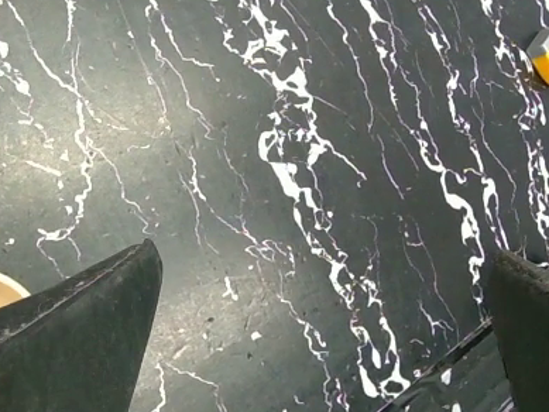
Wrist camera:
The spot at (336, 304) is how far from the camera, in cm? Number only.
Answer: 38.8
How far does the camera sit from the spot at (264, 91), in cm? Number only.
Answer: 37.6
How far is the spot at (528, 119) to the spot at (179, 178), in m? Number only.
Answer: 0.359
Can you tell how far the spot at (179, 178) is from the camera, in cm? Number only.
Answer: 34.1
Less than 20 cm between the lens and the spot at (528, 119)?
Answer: no
